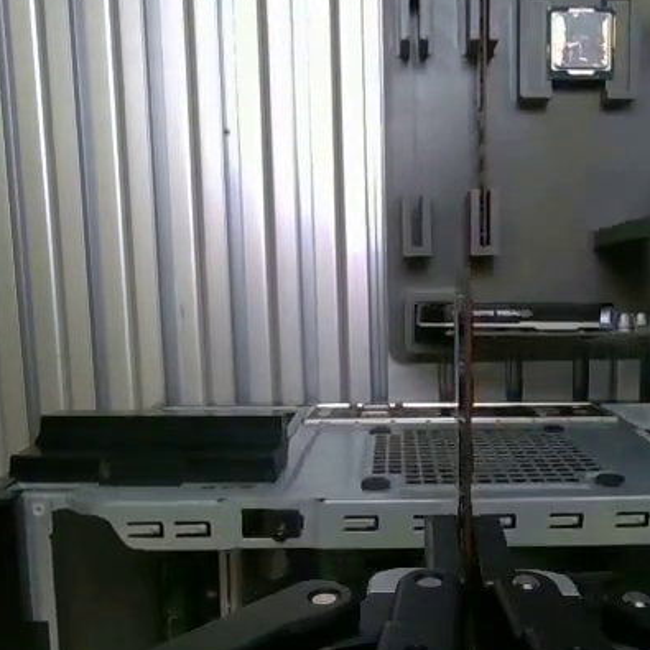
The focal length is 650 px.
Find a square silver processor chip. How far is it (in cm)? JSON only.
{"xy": [581, 32], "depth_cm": 33.7}
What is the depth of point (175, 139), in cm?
35.3
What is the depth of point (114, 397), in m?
0.367
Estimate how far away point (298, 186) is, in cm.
35.9
